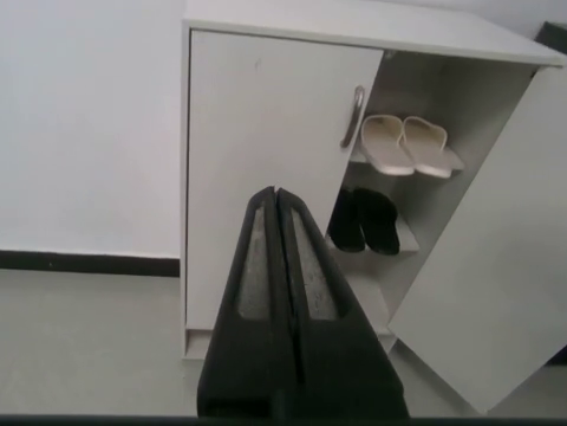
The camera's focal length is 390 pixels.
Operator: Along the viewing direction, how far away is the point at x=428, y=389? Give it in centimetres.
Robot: 95.8
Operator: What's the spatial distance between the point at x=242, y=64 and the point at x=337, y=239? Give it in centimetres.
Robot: 40.8
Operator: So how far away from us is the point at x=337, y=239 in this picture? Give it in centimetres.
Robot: 76.0
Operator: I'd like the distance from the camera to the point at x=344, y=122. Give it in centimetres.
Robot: 52.8
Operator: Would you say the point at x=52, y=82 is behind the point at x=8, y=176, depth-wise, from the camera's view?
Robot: no
